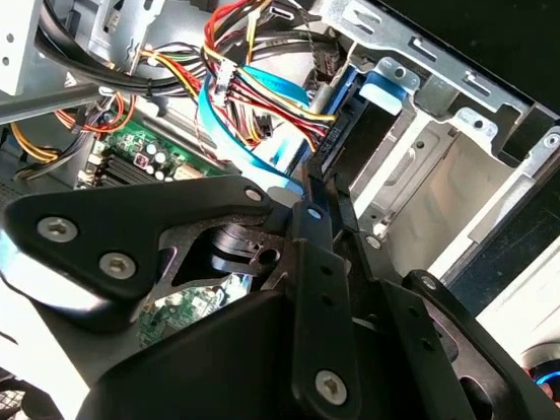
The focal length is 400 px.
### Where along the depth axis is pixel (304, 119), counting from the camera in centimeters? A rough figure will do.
16 centimetres

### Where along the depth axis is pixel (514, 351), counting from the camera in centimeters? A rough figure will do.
37 centimetres

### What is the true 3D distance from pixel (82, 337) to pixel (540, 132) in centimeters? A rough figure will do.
15 centimetres

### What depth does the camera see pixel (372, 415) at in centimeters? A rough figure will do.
7 centimetres

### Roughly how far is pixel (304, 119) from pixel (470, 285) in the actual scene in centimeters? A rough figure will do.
10 centimetres

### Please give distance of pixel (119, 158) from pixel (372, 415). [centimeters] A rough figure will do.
32 centimetres

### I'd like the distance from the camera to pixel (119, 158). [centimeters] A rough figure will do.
34 centimetres

